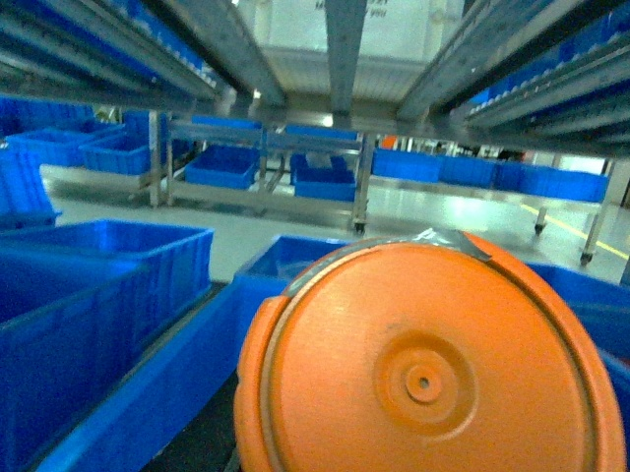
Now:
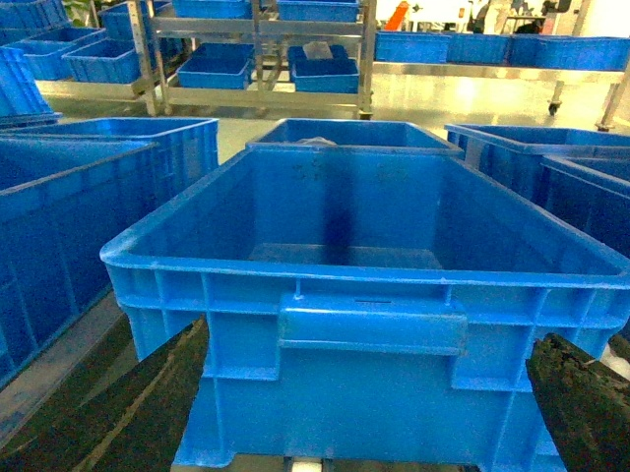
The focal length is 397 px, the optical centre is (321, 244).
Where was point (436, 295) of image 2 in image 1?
out of view
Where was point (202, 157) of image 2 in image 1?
[191, 271]
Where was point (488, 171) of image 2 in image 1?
hidden
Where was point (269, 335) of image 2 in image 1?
out of view
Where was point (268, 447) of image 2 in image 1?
out of view
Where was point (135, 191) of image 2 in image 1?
[113, 318]
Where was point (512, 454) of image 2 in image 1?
out of view
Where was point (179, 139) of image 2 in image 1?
[170, 255]
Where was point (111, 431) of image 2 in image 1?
out of view
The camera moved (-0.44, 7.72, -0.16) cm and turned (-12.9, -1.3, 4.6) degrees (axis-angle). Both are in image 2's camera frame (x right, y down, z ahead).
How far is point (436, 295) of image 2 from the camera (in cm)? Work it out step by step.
Same point in image 1: out of view, so can't triangulate
Estimated depth ≈ 21.8 cm
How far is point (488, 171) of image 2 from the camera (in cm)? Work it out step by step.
Same point in image 1: hidden, so can't triangulate
Estimated depth ≈ 77.8 cm
